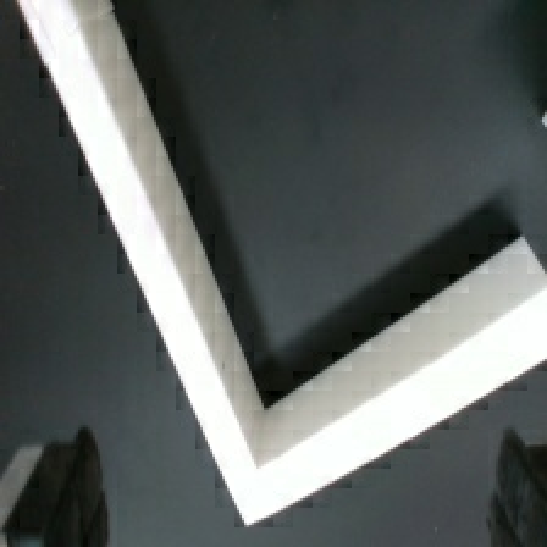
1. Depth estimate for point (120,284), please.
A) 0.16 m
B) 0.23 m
B
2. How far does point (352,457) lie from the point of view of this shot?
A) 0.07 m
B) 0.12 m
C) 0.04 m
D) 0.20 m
D
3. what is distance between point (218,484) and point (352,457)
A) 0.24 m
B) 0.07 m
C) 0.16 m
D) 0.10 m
D
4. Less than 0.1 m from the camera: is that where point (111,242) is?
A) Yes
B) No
B
